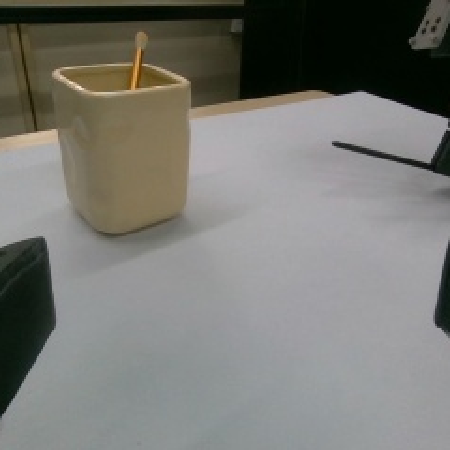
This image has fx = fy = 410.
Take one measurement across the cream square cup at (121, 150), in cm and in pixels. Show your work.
True size ≈ 13.5 cm
Edges: (121, 64), (121, 231)
Size in the image = 231 - 64 = 167 px
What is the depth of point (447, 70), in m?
1.064
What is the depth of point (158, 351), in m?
0.223
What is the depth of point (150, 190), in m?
0.302
